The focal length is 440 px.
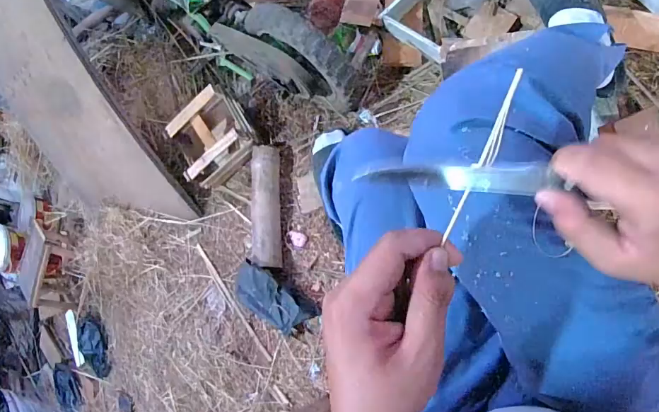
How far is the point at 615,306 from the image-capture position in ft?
0.92

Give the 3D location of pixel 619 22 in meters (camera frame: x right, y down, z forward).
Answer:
(0.594, -0.392, 0.706)

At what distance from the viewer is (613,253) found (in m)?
0.20

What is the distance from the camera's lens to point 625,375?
280mm

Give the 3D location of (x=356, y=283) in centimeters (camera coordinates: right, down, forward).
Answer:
(1.3, 4.1, 23.1)

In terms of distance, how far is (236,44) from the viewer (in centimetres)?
111.2

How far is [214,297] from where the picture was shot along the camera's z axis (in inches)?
47.48

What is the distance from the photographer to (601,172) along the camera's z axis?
18.6 centimetres

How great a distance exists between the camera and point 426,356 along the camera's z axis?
22.3 centimetres

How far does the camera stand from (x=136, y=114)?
1.26 m

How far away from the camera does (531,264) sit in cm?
28.9
